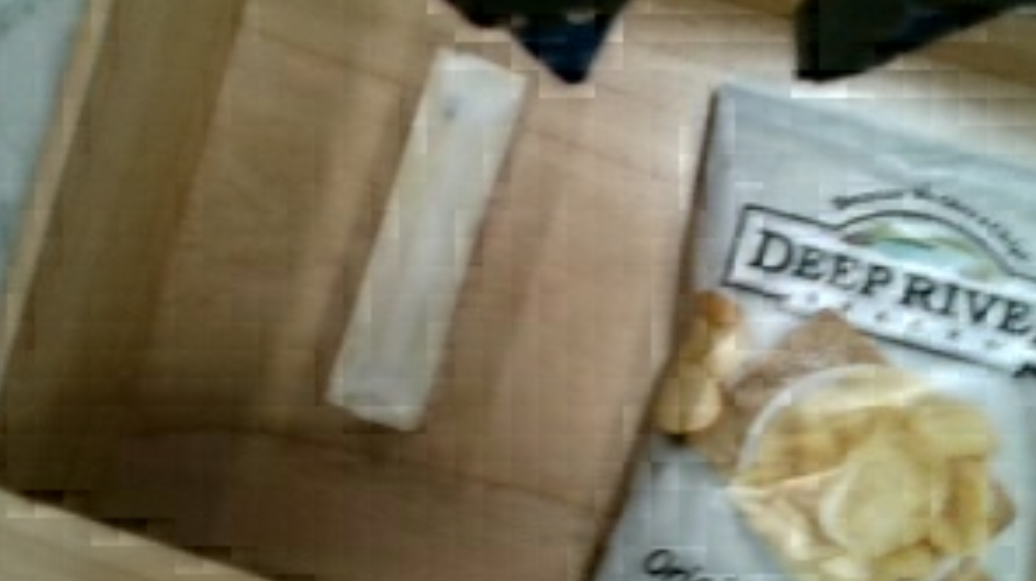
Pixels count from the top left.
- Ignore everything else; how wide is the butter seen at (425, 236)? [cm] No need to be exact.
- 3 centimetres
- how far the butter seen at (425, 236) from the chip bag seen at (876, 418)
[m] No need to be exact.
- 0.14 metres
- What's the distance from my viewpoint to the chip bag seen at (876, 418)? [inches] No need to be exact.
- 12 inches
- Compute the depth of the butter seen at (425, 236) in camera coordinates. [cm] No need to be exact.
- 34 centimetres
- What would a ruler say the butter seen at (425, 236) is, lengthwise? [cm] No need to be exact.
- 12 centimetres
